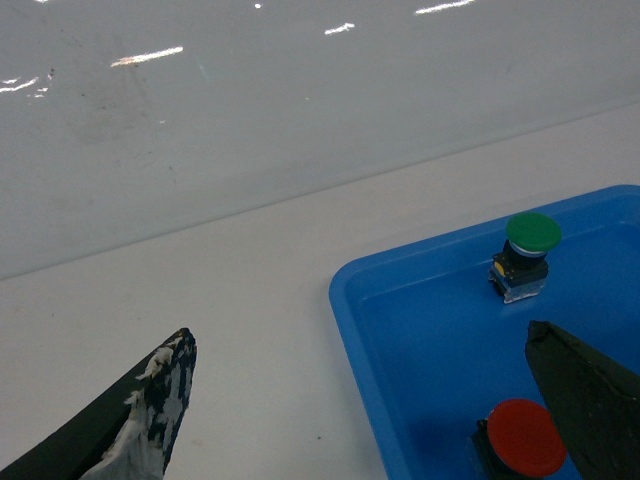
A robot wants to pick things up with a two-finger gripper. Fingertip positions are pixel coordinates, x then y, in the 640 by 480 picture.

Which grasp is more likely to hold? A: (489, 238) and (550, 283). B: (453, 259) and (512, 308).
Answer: A

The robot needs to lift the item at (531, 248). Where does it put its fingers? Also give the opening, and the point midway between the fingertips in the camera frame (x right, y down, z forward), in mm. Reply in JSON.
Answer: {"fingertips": [[484, 254], [566, 255]], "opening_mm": 62, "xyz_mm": [158, 4, 325]}

